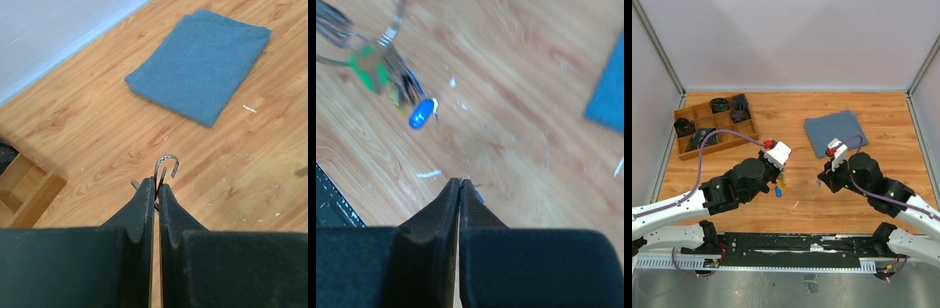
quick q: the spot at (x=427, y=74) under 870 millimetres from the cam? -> Yes
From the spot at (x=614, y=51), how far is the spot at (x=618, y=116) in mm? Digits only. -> 94
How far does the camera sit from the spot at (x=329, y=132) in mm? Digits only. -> 374
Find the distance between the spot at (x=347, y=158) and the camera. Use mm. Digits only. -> 362
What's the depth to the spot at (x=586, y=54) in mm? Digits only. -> 351
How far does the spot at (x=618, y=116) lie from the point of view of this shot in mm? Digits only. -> 312
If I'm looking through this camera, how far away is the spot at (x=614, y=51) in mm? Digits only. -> 333
